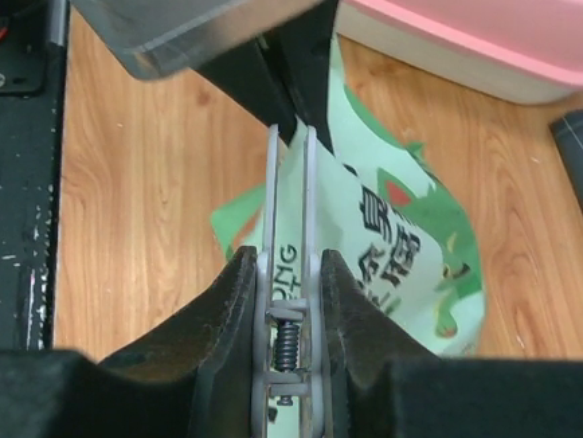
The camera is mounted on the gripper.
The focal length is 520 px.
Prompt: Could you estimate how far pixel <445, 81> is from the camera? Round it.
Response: around 48 centimetres

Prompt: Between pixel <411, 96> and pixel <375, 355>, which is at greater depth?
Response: pixel <411, 96>

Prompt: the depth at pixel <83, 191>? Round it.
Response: around 42 centimetres

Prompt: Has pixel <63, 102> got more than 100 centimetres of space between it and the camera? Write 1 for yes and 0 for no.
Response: 0

